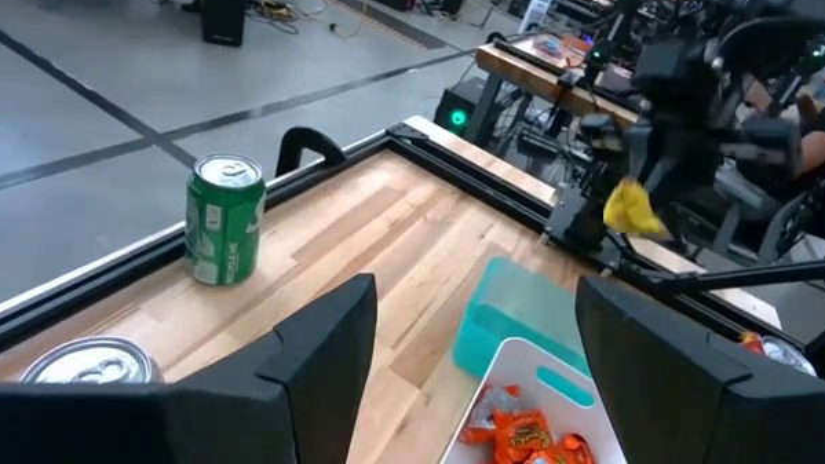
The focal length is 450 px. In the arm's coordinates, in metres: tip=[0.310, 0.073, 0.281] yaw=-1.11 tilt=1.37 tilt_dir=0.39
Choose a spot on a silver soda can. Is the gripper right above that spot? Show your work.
Silver soda can: pixel (97, 360)
Going straight down, the gripper lands: below the image
Error right in the image: about -0.146 m
Error up in the image: about 0.074 m
Image right, in the arm's axes = (cos(yaw), sin(yaw)) = (cos(-1.11), sin(-1.11)) = (0.445, -0.896)
Image up, in the arm's axes = (-sin(yaw), cos(yaw)) = (0.896, 0.445)
Move = error right * image right + error up * image up = -0.146 * (0.445, -0.896) + 0.074 * (0.896, 0.445) = (0.001, 0.164) m
New position = tip + move = (0.310, 0.073) + (0.001, 0.164) = (0.311, 0.237) m
Distance to move = sqrt(0.001^2 + 0.164^2) = 0.164 m
Lined up (within 0.02 m)? 0.164 >= 0.02, so no
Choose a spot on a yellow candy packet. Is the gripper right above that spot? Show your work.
Yellow candy packet: pixel (628, 215)
Going straight down, the gripper lands: below the image
Error right in the image: about 0.180 m
Error up in the image: about 0.242 m
Image right, in the arm's axes = (cos(yaw), sin(yaw)) = (cos(-1.11), sin(-1.11)) = (0.445, -0.896)
Image up, in the arm's axes = (-sin(yaw), cos(yaw)) = (0.896, 0.445)
Move = error right * image right + error up * image up = 0.180 * (0.445, -0.896) + 0.242 * (0.896, 0.445) = (0.297, -0.054) m
New position = tip + move = (0.310, 0.073) + (0.297, -0.054) = (0.607, 0.019) m
Distance to move = sqrt(0.297^2 + (-0.054)^2) = 0.302 m
Lined up (within 0.02 m)? 0.302 >= 0.02, so no
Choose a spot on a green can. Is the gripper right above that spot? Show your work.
Green can: pixel (225, 187)
Going straight down, the gripper lands: below the image
Error right in the image: about -0.151 m
Error up in the image: about 0.246 m
Image right, in the arm's axes = (cos(yaw), sin(yaw)) = (cos(-1.11), sin(-1.11)) = (0.445, -0.896)
Image up, in the arm's axes = (-sin(yaw), cos(yaw)) = (0.896, 0.445)
Move = error right * image right + error up * image up = -0.151 * (0.445, -0.896) + 0.246 * (0.896, 0.445) = (0.153, 0.245) m
New position = tip + move = (0.310, 0.073) + (0.153, 0.245) = (0.463, 0.318) m
Distance to move = sqrt(0.153^2 + 0.245^2) = 0.289 m
Lined up (within 0.02 m)? 0.289 >= 0.02, so no
